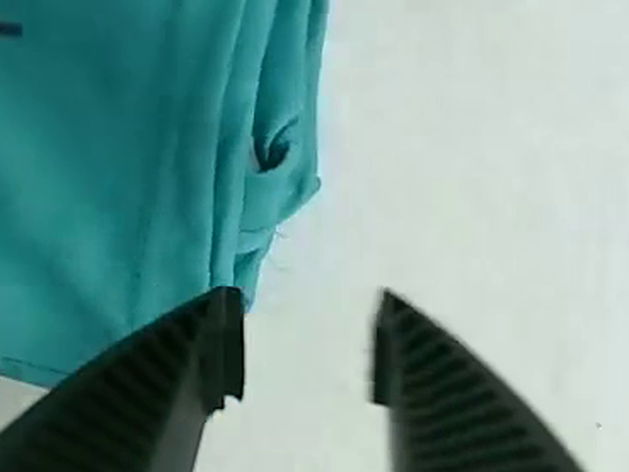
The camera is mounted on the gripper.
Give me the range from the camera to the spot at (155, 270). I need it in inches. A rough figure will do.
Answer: About 8 in.
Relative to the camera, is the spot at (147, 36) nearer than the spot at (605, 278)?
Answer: Yes
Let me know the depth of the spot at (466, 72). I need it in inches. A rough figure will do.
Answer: Estimated at 8 in.
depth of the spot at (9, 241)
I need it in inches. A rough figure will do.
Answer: The depth is 8 in.
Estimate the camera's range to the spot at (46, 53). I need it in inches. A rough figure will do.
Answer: It's 7 in away.
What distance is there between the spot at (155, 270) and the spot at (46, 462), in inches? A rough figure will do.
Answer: About 4 in apart.
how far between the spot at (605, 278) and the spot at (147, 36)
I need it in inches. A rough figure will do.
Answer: My estimate is 5 in.
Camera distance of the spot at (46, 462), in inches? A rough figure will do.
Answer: Maybe 4 in.
